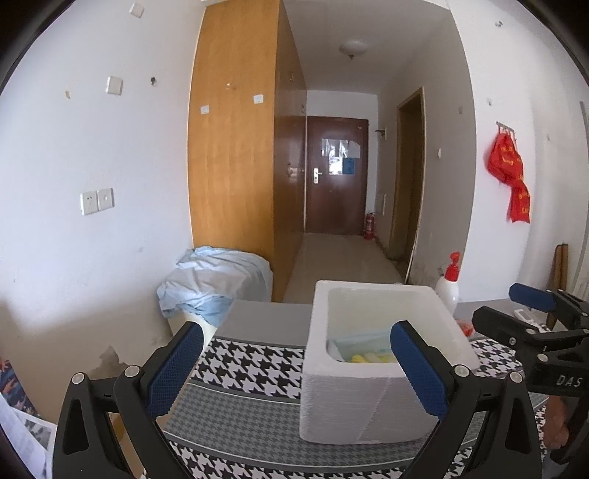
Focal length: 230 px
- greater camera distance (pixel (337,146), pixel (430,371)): pixel (337,146)
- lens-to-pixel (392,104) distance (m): 2.35
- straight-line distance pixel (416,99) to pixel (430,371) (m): 2.57
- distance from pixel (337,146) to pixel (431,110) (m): 2.11
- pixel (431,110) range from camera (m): 1.41
